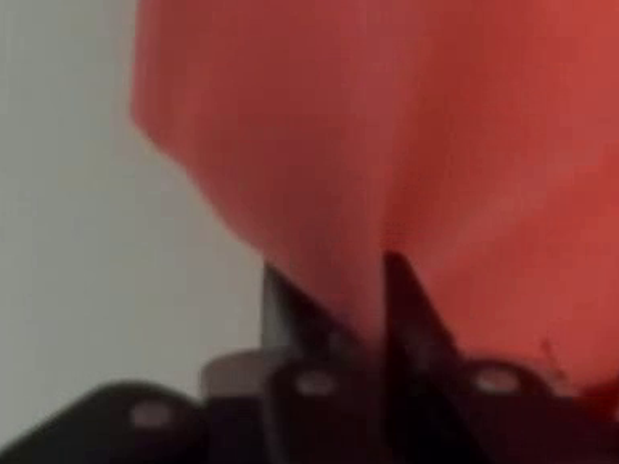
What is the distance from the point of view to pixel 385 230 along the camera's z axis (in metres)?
0.172

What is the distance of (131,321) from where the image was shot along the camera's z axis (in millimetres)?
240

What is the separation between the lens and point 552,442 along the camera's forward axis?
0.121 metres

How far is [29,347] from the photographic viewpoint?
0.241 metres

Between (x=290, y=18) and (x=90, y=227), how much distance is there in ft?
0.277

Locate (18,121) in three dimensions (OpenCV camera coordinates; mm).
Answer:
(-55, -21, 219)

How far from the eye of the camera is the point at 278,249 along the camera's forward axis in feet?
0.549

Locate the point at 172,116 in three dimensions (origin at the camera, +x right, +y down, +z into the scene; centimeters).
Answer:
(-1.9, -1.6, 16.6)

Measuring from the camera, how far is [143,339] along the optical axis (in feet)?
0.794

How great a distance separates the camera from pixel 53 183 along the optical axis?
0.226 metres

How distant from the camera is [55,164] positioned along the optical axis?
0.224m

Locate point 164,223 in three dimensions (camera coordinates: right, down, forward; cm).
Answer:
(-2.9, -0.2, 23.1)

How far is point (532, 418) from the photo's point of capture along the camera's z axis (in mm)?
127
